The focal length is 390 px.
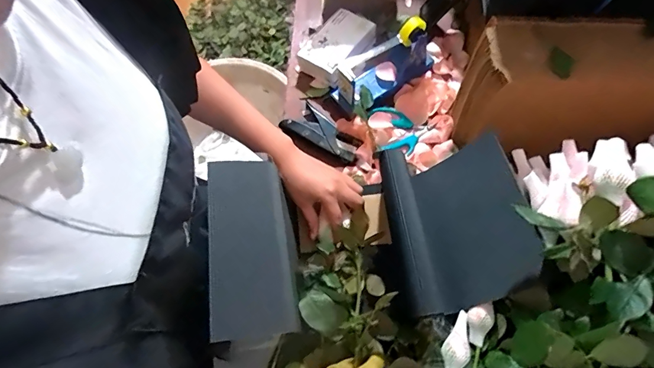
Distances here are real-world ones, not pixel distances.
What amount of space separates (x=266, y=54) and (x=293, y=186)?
5.003ft

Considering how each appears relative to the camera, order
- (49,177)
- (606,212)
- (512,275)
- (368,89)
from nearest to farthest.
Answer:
1. (49,177)
2. (606,212)
3. (512,275)
4. (368,89)

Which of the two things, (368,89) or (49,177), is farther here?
(368,89)

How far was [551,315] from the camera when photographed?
0.435 m

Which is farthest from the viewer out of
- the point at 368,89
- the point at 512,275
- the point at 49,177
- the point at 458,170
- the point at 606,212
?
the point at 368,89

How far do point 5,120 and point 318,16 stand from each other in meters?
0.773

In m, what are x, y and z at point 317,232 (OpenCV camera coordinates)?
(-0.014, 0.072, 0.576)

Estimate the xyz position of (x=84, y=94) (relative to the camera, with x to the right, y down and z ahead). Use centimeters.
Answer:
(-15.2, -5.6, 24.5)

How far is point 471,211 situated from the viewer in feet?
1.754

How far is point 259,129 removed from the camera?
567mm

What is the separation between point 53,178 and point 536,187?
531mm

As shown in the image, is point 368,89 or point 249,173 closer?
point 249,173

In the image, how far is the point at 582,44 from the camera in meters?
0.528

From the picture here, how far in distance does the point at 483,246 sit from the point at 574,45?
299mm

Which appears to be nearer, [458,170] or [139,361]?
[139,361]

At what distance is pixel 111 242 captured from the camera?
23.7 centimetres

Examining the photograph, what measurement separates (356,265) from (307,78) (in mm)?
404

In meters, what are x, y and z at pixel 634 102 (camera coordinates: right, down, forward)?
(0.398, -0.106, 0.505)

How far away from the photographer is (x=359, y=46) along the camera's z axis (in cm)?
75.9

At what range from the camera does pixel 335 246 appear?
1.907ft

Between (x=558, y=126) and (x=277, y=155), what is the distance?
1.313 feet

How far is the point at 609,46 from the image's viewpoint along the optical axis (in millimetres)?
522

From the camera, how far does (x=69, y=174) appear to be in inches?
8.88
